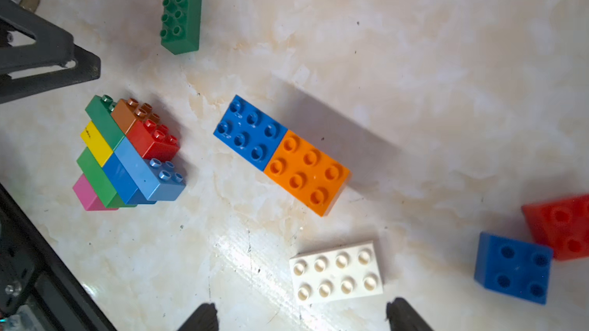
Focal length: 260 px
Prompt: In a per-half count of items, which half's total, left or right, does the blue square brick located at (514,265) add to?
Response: right

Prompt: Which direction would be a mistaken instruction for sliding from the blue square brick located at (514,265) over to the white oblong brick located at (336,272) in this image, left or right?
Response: right

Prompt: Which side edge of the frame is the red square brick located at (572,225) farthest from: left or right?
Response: left

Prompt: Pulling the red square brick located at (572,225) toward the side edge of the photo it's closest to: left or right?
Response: right

